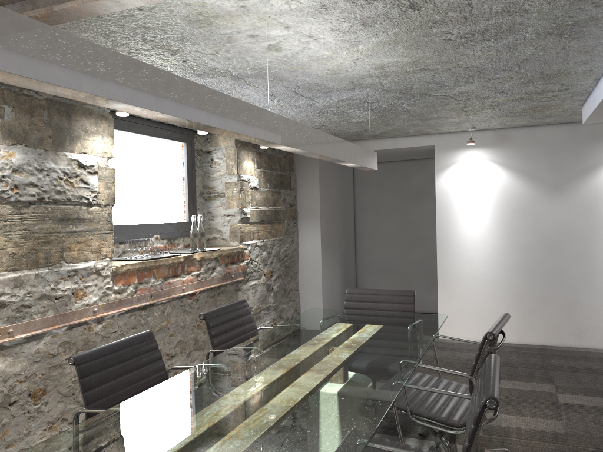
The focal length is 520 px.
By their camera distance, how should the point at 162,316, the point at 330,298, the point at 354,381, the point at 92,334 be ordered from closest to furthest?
the point at 354,381 → the point at 92,334 → the point at 162,316 → the point at 330,298

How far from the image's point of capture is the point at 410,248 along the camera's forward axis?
6943 millimetres

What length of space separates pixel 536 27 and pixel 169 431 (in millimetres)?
2183

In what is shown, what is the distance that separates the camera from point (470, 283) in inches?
211

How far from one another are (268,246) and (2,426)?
122 inches

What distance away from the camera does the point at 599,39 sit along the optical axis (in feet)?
8.13

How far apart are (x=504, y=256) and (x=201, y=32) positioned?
4.03 m

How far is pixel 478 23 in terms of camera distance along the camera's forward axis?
2225 millimetres

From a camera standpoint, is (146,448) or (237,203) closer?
(146,448)

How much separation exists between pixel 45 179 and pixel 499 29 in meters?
2.38

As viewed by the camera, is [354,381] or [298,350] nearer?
[354,381]

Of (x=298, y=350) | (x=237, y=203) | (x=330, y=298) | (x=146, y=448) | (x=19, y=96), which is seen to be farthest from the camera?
(x=330, y=298)

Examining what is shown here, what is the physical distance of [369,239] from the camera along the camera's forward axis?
7.15 meters

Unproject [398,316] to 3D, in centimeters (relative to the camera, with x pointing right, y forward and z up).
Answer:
(60, 323, -56)

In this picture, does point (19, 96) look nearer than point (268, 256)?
Yes

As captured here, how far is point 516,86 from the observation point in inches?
134

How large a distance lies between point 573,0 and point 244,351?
203cm

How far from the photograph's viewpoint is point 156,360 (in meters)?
2.40

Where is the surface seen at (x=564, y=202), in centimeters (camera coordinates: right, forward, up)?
(252, 500, 23)

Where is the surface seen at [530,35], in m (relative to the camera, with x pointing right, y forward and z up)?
(1.05, 2.39, 0.87)

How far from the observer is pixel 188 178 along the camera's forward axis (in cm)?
468

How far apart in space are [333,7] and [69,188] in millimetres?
1836

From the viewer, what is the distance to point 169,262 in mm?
3779
